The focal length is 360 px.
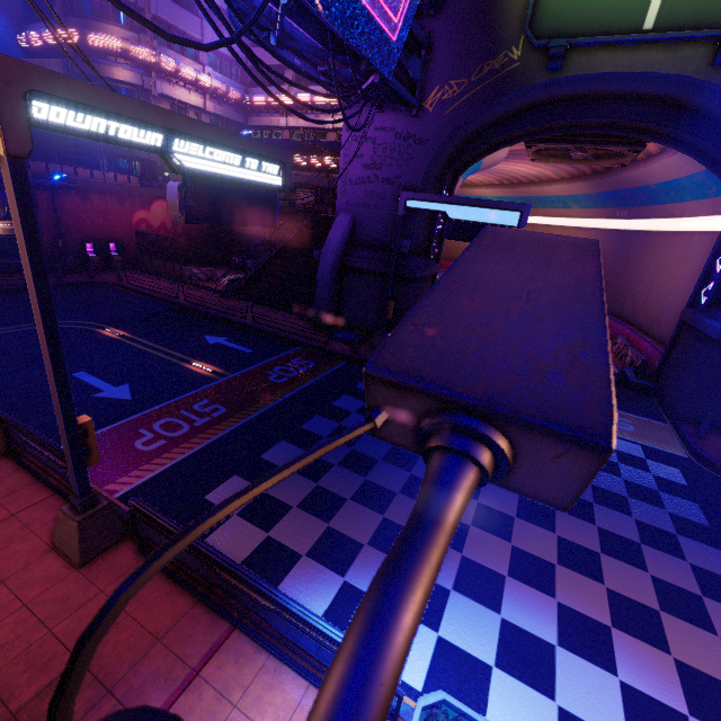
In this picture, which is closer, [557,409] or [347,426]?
[557,409]

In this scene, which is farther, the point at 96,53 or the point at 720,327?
the point at 96,53

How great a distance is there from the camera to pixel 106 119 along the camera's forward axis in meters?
4.98

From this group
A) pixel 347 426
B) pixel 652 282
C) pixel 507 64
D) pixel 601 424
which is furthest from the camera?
pixel 652 282

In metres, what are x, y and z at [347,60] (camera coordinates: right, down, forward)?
(-0.41, -9.57, 11.49)

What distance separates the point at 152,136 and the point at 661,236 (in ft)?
98.7

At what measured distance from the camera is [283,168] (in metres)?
8.20

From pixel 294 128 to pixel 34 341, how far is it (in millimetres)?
29062

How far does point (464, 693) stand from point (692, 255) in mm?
25315

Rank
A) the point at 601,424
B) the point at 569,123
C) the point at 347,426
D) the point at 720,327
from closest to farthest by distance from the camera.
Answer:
the point at 601,424 < the point at 347,426 < the point at 720,327 < the point at 569,123

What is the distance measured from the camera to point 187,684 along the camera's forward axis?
16.0 feet

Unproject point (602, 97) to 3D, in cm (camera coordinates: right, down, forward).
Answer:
(1024, -1115, 1528)

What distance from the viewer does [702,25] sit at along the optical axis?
11.4 meters

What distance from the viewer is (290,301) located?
2275 centimetres

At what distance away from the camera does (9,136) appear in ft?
13.7

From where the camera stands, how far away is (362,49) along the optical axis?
1109 centimetres

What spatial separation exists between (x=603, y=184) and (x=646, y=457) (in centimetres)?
2526

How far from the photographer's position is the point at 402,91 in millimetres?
14250

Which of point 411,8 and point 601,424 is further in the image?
point 411,8

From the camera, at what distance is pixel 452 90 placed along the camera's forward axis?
50.8ft

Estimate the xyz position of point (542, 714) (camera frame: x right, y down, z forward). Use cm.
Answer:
(263, 511, 520)

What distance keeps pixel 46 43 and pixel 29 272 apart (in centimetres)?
3415

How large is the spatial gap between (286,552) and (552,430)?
774cm
